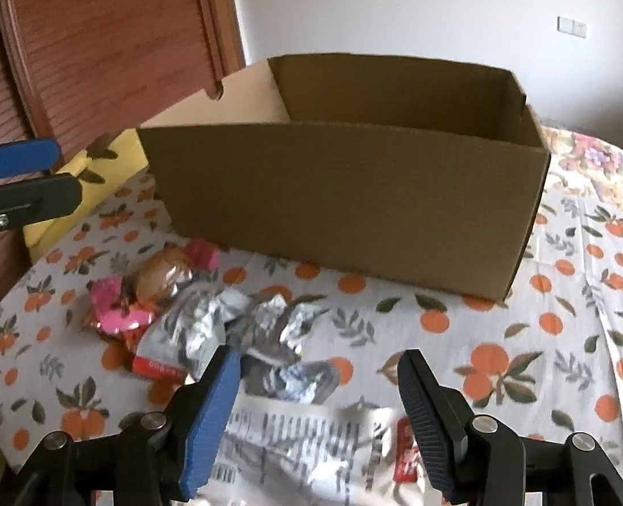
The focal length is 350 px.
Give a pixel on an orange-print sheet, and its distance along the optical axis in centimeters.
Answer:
(584, 341), 19.3 centimeters

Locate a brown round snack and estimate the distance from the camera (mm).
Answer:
(168,270), 260 mm

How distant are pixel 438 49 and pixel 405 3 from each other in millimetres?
314

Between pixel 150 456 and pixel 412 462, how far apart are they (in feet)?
0.453

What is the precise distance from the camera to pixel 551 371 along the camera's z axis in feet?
0.604

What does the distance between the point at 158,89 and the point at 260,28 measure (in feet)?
4.482

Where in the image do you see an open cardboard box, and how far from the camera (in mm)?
(344, 204), 231 mm

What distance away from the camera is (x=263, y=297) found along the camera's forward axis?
0.266 metres

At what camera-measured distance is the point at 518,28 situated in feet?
4.327

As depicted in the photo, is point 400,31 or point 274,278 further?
point 400,31

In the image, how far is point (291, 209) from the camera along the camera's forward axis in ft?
0.832

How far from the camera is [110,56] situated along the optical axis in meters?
0.708

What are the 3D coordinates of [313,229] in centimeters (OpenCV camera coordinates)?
(0.1, -1.7, 25.8)

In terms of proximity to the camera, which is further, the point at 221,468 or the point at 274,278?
the point at 274,278

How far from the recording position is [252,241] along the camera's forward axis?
0.298 meters

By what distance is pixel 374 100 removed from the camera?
15.52 inches

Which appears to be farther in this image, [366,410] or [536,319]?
[536,319]

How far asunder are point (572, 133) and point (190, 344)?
134.0 centimetres

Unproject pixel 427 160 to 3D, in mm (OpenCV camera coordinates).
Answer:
(65, -52, 185)

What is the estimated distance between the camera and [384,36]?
1671 millimetres
